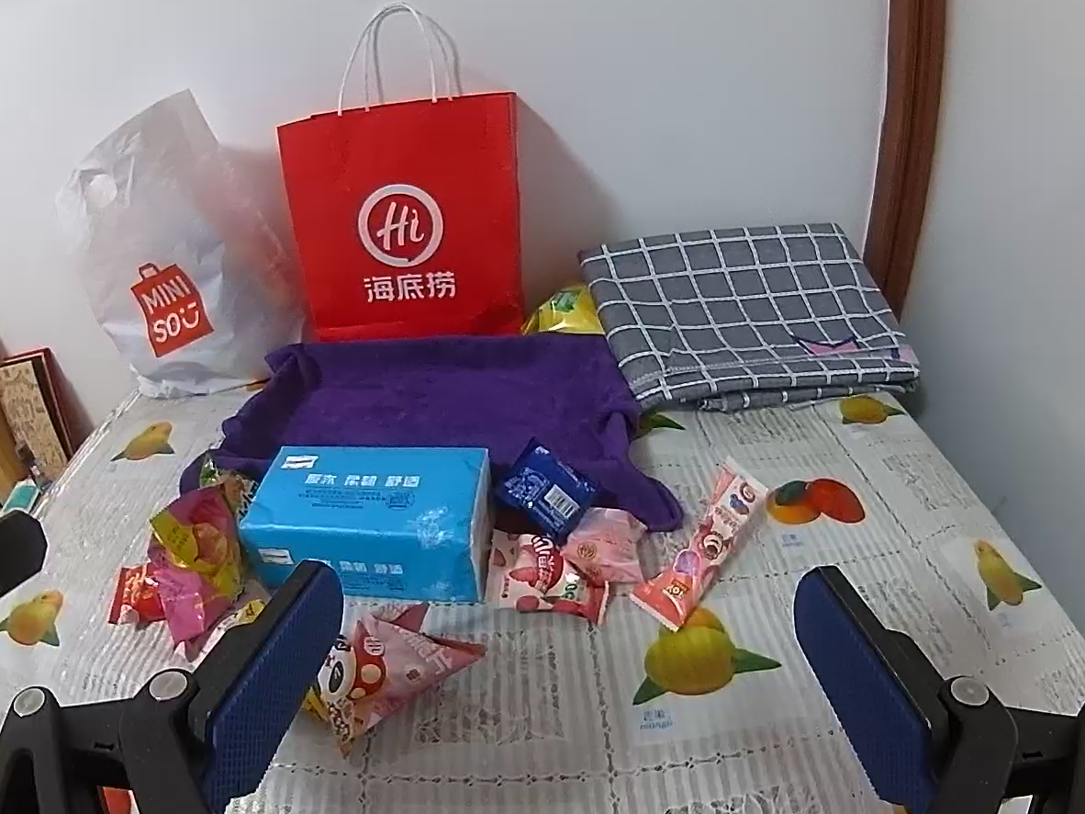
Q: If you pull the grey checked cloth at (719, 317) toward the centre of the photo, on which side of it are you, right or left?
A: Left
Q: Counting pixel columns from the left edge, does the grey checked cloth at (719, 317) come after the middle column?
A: Yes
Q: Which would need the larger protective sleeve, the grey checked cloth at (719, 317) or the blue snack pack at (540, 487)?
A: The grey checked cloth
